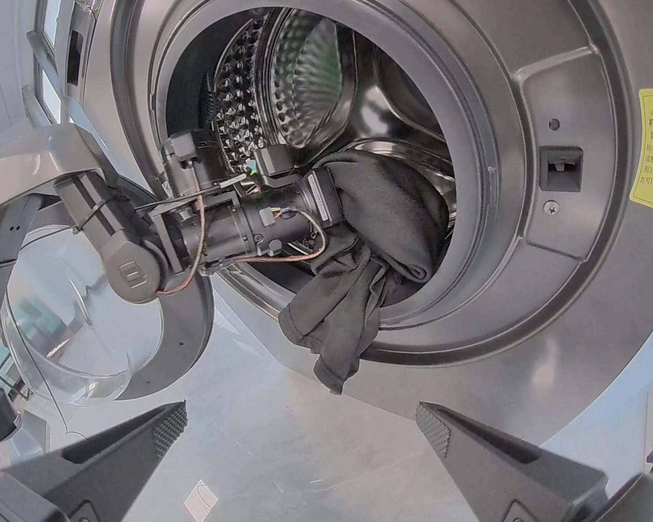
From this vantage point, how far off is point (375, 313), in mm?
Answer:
Maybe 244mm.
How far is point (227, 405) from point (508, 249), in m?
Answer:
0.733m
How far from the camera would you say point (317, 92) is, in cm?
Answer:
Depth: 40.6cm.
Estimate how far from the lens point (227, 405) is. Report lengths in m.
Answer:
The camera is 0.596m from point (227, 405).
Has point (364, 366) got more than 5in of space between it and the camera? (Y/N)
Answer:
Y.
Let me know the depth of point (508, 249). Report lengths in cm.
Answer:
13.3cm, roughly.
